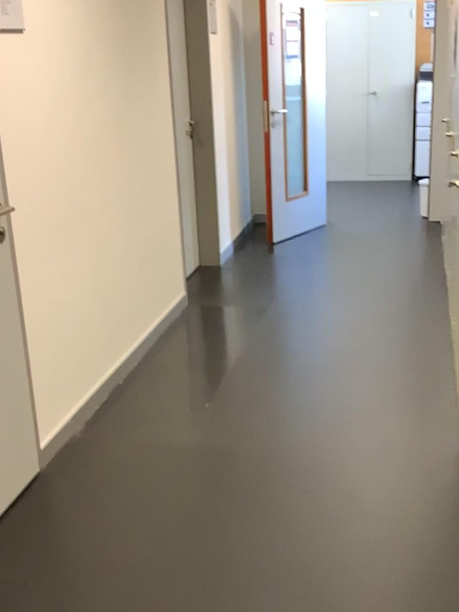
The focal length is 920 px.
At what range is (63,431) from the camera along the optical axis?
3.84 meters

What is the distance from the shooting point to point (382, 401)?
4.01m

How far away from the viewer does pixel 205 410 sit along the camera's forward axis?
401cm

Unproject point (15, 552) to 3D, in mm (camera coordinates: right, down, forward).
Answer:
(-678, 785, 2939)

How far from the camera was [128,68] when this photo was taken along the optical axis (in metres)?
4.64

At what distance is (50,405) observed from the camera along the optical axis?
375cm

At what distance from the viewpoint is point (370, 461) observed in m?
3.45

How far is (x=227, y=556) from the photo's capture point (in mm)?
2846

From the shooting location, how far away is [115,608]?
8.54 ft

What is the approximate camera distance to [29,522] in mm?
3134

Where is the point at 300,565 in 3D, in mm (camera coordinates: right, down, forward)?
(218, 796, 2771)

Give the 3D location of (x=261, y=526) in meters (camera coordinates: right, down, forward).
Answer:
(0.11, 0.73, 3.02)
